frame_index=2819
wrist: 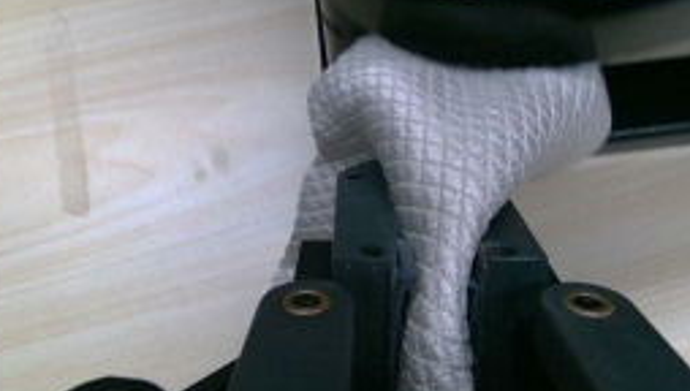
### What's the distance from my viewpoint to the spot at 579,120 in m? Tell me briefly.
Looks like 0.094 m.

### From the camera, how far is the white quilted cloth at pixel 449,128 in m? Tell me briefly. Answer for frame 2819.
Somewhere near 0.091 m.

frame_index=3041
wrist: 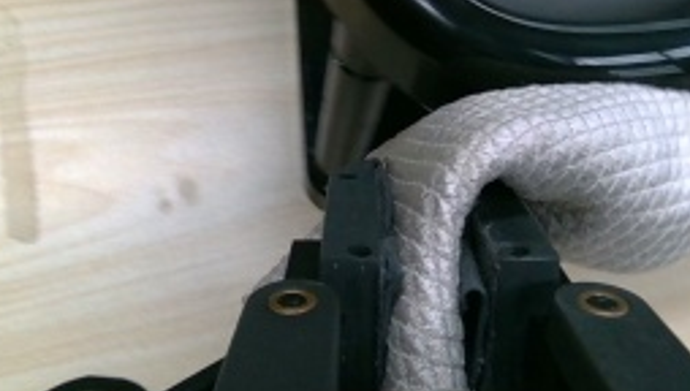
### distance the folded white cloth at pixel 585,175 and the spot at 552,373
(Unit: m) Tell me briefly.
roughly 0.032 m

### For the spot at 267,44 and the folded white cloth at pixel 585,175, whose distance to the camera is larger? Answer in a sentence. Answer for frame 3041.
The farther one is the spot at 267,44.

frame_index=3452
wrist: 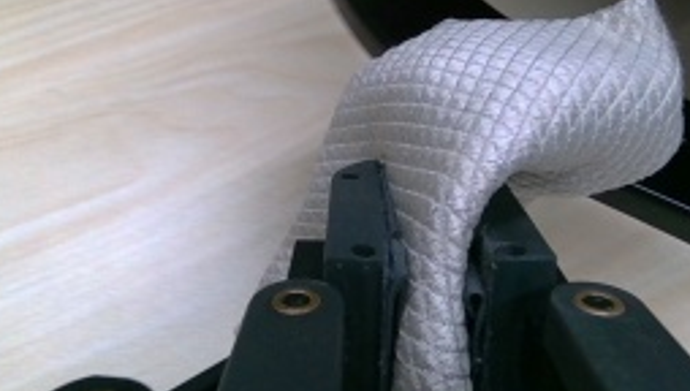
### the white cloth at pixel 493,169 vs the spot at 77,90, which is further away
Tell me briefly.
Looks like the spot at 77,90.

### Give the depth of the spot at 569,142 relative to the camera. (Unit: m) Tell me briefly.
0.095 m.

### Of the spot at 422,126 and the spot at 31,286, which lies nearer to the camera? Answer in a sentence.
The spot at 422,126 is closer.

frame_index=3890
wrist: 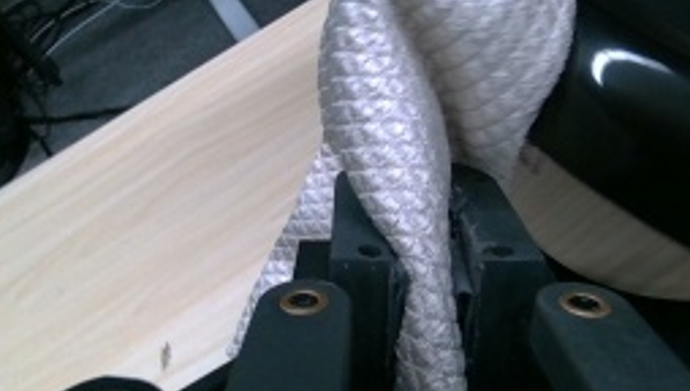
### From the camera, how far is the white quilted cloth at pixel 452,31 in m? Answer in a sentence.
The depth is 0.092 m.

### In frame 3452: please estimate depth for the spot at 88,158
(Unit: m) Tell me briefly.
0.181 m from the camera.

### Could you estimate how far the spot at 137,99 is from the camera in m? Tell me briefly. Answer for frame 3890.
1.502 m from the camera.

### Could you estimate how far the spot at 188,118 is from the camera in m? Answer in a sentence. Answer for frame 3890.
It's 0.451 m away.

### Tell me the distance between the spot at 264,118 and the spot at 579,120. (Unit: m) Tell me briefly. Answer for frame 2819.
Looks like 0.136 m.

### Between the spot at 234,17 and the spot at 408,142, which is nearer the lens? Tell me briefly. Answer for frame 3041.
The spot at 408,142, it seems.

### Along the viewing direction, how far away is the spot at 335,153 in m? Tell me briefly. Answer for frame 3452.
Maybe 0.128 m.

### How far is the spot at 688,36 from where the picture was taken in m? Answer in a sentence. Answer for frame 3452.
It's about 0.199 m away.

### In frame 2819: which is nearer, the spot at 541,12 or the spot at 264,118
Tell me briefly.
Looks like the spot at 541,12.

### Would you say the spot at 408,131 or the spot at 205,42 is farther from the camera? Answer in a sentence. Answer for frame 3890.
It's the spot at 205,42.

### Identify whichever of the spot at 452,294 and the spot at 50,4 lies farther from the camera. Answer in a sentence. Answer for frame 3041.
The spot at 50,4, it's more distant.

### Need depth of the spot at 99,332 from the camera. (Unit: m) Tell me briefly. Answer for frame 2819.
Around 0.188 m.

